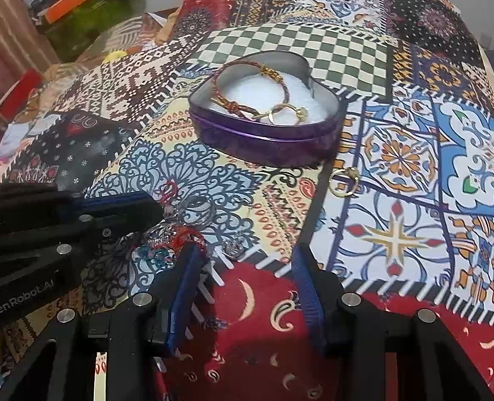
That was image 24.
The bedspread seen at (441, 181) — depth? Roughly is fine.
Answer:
0.15 m.
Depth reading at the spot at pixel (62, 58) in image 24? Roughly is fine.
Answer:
Its depth is about 1.26 m.
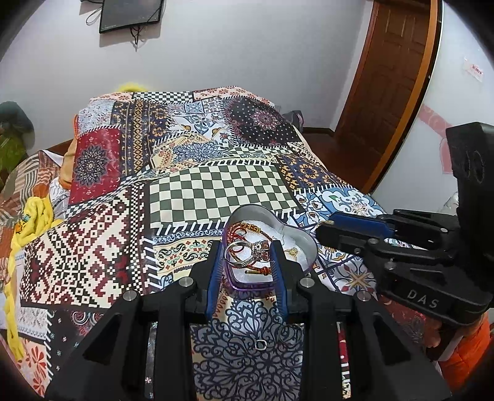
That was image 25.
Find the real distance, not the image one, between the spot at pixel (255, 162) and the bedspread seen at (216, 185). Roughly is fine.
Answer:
0.09 m
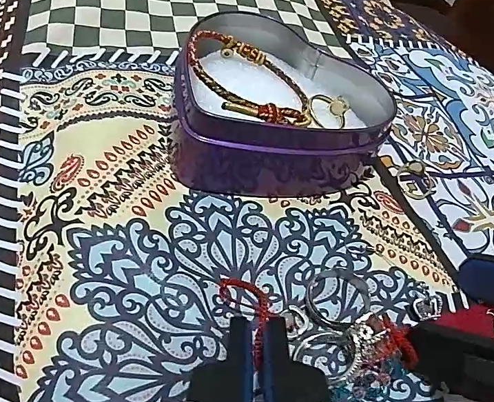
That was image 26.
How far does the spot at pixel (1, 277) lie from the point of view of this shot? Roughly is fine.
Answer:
Looks like 0.13 m.
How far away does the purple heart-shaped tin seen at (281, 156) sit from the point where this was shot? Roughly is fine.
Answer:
The depth is 0.15 m.
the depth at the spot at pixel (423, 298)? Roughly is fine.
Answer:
Roughly 0.14 m.
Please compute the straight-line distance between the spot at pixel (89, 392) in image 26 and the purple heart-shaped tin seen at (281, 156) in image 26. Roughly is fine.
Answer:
Roughly 0.10 m in a straight line.
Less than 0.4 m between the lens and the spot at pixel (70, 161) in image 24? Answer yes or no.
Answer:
yes
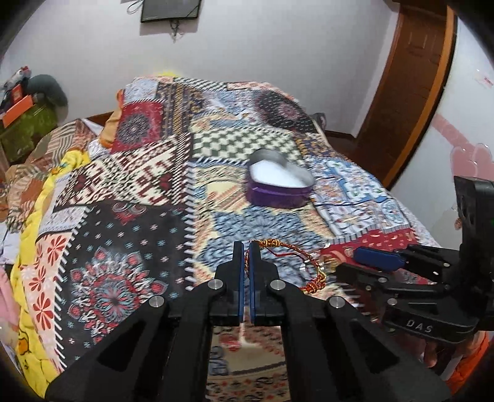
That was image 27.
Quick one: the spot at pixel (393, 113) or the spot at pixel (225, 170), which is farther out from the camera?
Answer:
Farther: the spot at pixel (393, 113)
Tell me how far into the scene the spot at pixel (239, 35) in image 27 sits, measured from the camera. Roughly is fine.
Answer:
It's 1.01 m away.
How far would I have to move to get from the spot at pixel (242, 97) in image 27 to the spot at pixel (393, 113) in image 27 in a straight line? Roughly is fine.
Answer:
1.70 m or so.
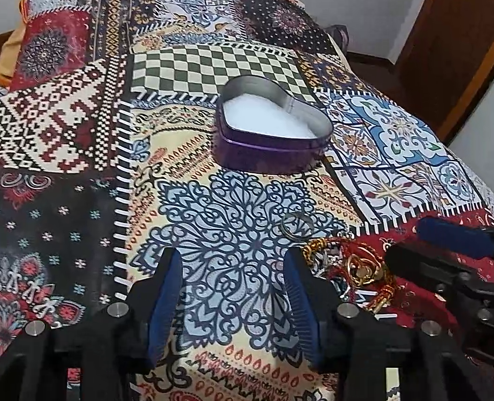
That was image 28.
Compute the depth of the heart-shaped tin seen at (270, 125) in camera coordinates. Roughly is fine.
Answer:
Around 0.23 m.
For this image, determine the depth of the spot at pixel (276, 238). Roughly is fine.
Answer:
Roughly 0.18 m from the viewpoint.
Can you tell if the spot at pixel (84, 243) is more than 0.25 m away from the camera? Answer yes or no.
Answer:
no
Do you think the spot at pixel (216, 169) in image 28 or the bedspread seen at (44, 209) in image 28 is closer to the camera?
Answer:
That would be the bedspread seen at (44, 209) in image 28.
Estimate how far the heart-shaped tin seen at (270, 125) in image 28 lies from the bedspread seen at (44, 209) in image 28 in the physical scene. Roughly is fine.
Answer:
Around 0.18 m, point to point.
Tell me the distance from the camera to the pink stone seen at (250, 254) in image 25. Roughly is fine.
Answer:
The camera is 0.18 m from the pink stone seen at (250, 254) in image 25.
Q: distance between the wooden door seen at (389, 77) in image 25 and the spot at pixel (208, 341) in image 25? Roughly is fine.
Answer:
2.12 m
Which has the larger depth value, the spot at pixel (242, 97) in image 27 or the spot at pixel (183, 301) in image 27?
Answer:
It's the spot at pixel (242, 97) in image 27.
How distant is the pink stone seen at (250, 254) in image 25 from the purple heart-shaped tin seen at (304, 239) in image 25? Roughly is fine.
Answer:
The distance is about 0.06 m.
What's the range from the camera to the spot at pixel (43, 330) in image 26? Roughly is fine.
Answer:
Somewhere near 0.11 m.
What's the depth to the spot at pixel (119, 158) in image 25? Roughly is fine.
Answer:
It's roughly 0.40 m from the lens.
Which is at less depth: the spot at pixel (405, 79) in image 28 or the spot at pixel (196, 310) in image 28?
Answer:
The spot at pixel (196, 310) in image 28 is closer.
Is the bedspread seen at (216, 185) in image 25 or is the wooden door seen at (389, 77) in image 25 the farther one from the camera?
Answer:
The wooden door is more distant.
